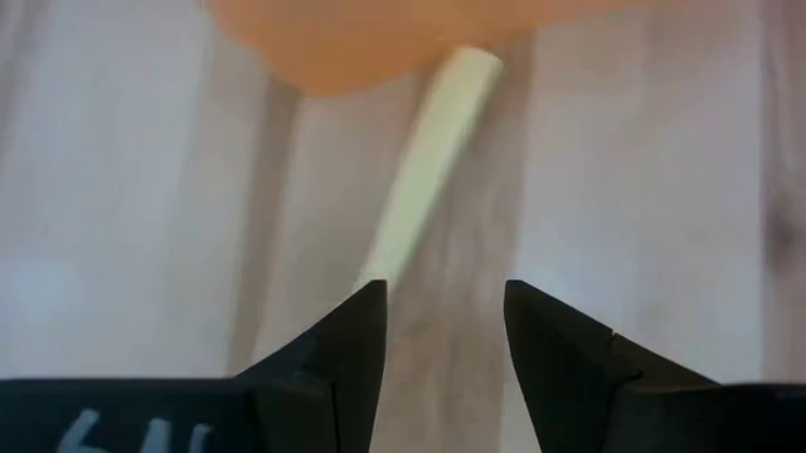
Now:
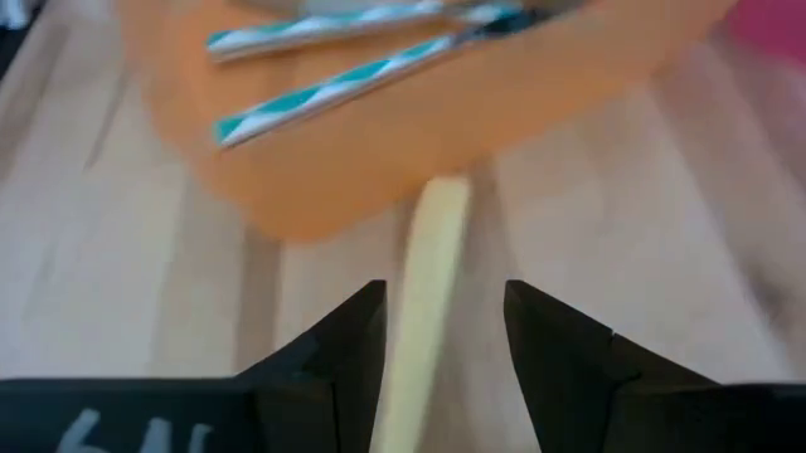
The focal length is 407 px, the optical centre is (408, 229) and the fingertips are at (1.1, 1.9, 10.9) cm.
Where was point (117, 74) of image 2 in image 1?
out of view
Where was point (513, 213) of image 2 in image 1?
[538, 100]
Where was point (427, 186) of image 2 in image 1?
[455, 56]
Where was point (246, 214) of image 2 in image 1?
[264, 61]
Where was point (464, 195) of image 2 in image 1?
[486, 75]
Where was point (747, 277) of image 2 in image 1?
[768, 213]
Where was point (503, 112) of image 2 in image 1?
out of view
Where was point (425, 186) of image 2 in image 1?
[452, 56]
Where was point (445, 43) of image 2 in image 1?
out of view
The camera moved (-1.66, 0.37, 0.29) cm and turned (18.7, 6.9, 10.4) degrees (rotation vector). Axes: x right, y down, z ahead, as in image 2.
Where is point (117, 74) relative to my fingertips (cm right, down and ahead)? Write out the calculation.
Match in image 1: out of view, so can't triangulate
Depth: about 20.2 cm
Right of the camera: about -14.7 cm
Down from the camera: about -7.8 cm
Offset = (right, down, depth) - fingertips = (-14.7, -7.8, 20.2) - (1.1, 1.9, 10.9) = (-15.8, -9.7, 9.3) cm
Between the fingers? no
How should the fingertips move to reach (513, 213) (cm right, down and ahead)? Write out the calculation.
Match in image 1: (538, 100)
Lens distortion: small
Without the rotation = (538, 100) rotated by (-18.7, -6.9, -10.4) degrees = (469, 223)
Parallax in x = 469 - 513 = -44 px
Pixels from centre = 469 - 408 = 61 px
Depth = (focal length * move right - pixels from centre * move ahead) / parallax = (407 * (-1.66) - 61 * 0.29) / (-44) = (-675.62 - 17.69) / (-44) = -693.31 / (-44) = 15.8 cm
Right of the camera = (x - centre x) * depth / focal length = (513 - 408) * 15.8 / 407 = 4.1 cm
Down from the camera = (y - centre y) * depth / focal length = (213 - 229) * 15.8 / 407 = -0.6 cm
Offset = (right, down, depth) - fingertips = (4.1, -0.6, 15.8) - (1.1, 1.9, 10.9) = (3.0, -2.5, 4.9) cm
Between the fingers? no
